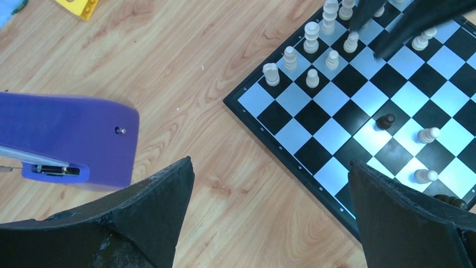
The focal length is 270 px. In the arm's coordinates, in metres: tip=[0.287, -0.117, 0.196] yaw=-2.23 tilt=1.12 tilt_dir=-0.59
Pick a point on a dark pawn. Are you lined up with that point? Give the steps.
Dark pawn: pixel (386, 120)
Going straight down, the gripper lands at: (292, 181)
Gap right in the image ~ 0.107 m
Gap up in the image ~ 0.065 m
Image right, in the arm's axes = (cos(yaw), sin(yaw)) = (cos(-2.23), sin(-2.23)) = (-0.612, -0.790)
Image up, in the arm's axes = (-sin(yaw), cos(yaw)) = (0.790, -0.612)
Move = gap right * image right + gap up * image up = 0.107 * (-0.612, -0.790) + 0.065 * (0.790, -0.612) = (-0.014, -0.124) m
Goal = tip + move = (0.287, -0.117) + (-0.014, -0.124) = (0.273, -0.241) m
Distance to move = sqrt((-0.014)**2 + (-0.124)**2) = 0.125 m
Lined up (within 0.02 m)? 0.125 >= 0.02, so no
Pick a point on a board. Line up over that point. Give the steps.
Board: pixel (429, 85)
Going straight down, the gripper lands at: (292, 181)
Gap right in the image ~ 0.162 m
Gap up in the image ~ 0.109 m
Image right, in the arm's axes = (cos(yaw), sin(yaw)) = (cos(-2.23), sin(-2.23)) = (-0.612, -0.790)
Image up, in the arm's axes = (-sin(yaw), cos(yaw)) = (0.790, -0.612)
Move = gap right * image right + gap up * image up = 0.162 * (-0.612, -0.790) + 0.109 * (0.790, -0.612) = (-0.013, -0.195) m
Goal = tip + move = (0.287, -0.117) + (-0.013, -0.195) = (0.274, -0.312) m
Distance to move = sqrt((-0.013)**2 + (-0.195)**2) = 0.195 m
Already lined up (within 0.02 m)? 0.195 >= 0.02, so no
